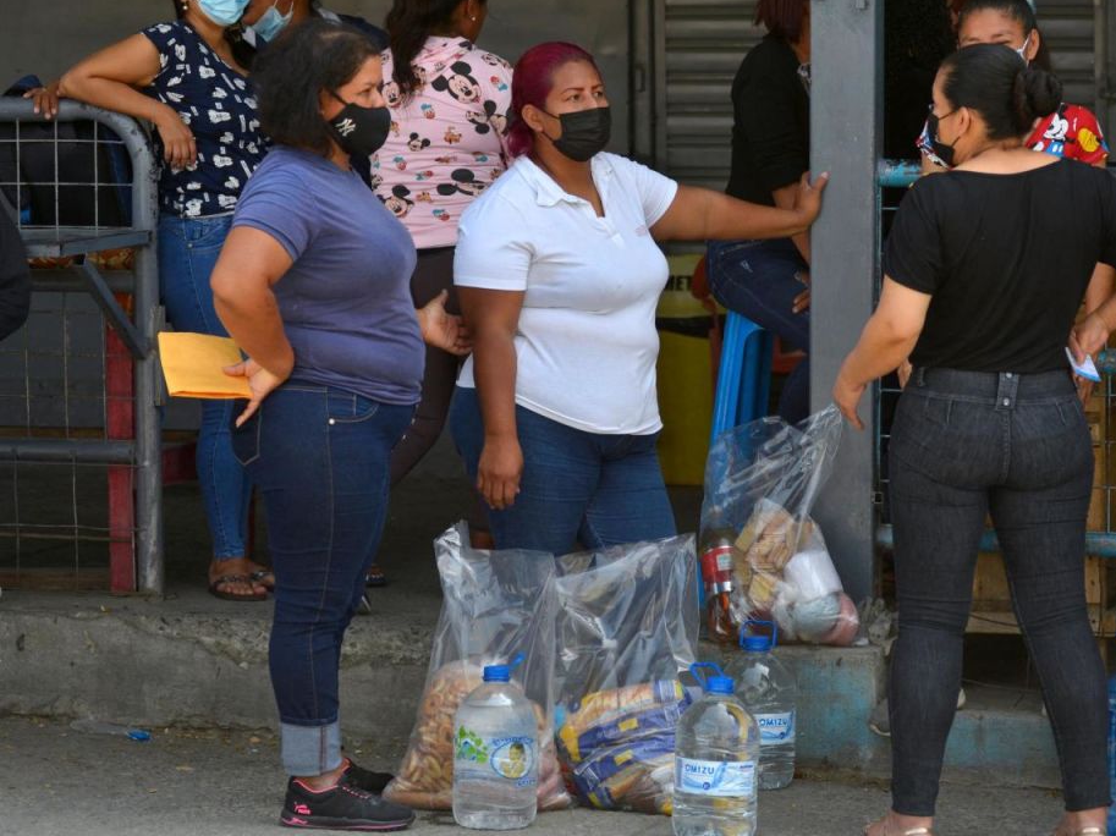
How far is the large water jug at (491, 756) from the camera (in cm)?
901.6
